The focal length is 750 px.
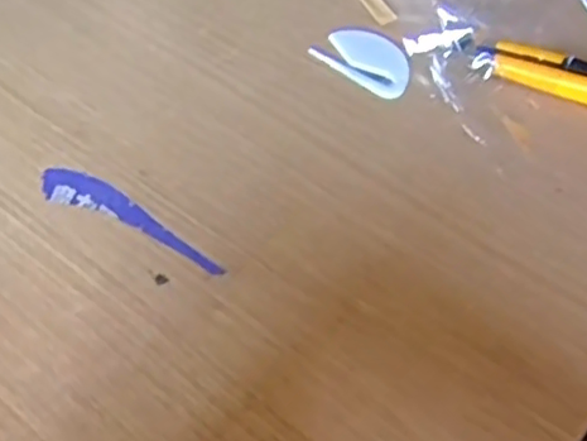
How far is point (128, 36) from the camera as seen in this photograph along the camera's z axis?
52.8 centimetres

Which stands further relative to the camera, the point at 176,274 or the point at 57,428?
the point at 176,274

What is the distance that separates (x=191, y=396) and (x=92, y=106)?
213 millimetres

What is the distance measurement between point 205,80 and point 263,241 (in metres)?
0.138

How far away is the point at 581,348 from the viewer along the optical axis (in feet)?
1.248

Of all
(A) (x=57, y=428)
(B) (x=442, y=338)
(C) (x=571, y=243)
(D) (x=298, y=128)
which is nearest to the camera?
(A) (x=57, y=428)

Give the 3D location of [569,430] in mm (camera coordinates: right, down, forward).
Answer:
(132, 100, 353)

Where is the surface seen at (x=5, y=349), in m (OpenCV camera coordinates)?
(-0.142, 0.064, 0.373)

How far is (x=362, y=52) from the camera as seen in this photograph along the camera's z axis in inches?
20.21

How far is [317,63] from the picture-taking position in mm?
510

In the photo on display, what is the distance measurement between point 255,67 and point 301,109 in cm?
4.9

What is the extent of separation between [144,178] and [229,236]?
0.220 feet

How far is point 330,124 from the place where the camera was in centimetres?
47.5

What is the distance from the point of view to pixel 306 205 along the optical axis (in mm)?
434

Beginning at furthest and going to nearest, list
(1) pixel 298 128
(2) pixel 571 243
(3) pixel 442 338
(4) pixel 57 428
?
(1) pixel 298 128, (2) pixel 571 243, (3) pixel 442 338, (4) pixel 57 428

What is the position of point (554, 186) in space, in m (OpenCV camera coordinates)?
(0.156, -0.020, 0.447)

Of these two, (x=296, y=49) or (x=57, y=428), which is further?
(x=296, y=49)

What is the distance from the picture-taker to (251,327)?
0.386m

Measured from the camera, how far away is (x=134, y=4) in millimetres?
546

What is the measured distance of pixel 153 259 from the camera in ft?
1.341

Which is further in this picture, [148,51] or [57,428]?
[148,51]

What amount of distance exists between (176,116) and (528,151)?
0.220m

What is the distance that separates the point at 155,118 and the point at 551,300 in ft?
0.856
